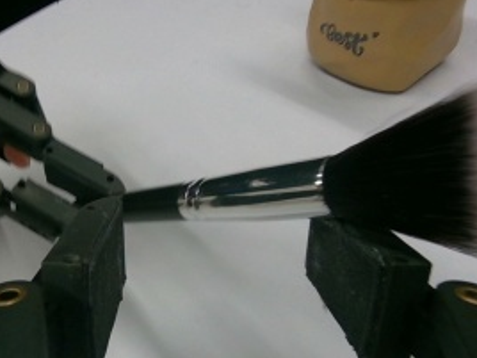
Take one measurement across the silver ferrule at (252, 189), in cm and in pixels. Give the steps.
True size ≈ 1.0 cm
Opposite edges: (251, 172), (256, 218)
Apparent size = √((256 − 251)² + (218 − 172)²) = 46 px
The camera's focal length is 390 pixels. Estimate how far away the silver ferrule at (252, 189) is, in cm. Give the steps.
Depth = focal length × true size ÷ apparent size = 390 × 1.0 ÷ 46 = 8.5 cm
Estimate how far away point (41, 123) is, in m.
0.16
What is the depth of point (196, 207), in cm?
11.1
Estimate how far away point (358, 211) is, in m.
0.07
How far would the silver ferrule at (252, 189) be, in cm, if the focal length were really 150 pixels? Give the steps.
Depth = focal length × true size ÷ apparent size = 150 × 1.0 ÷ 46 = 3.3 cm
